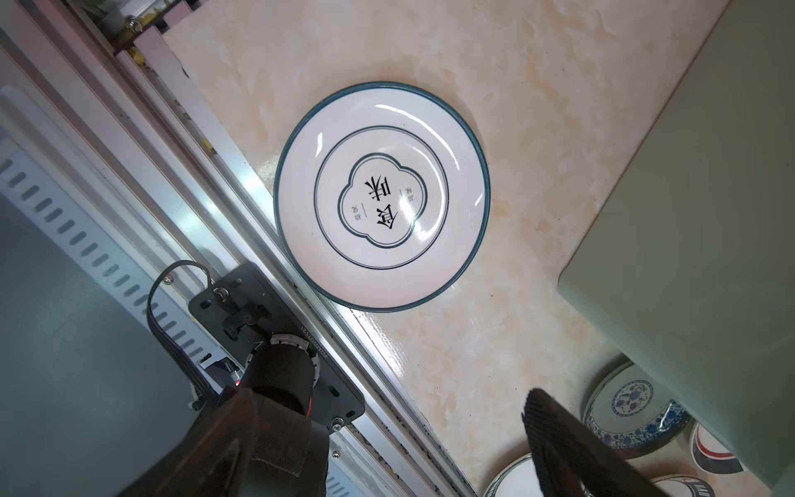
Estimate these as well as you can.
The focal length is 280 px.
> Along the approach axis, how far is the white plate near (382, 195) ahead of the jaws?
Something like 174 millimetres.
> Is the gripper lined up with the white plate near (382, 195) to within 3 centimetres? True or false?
True.
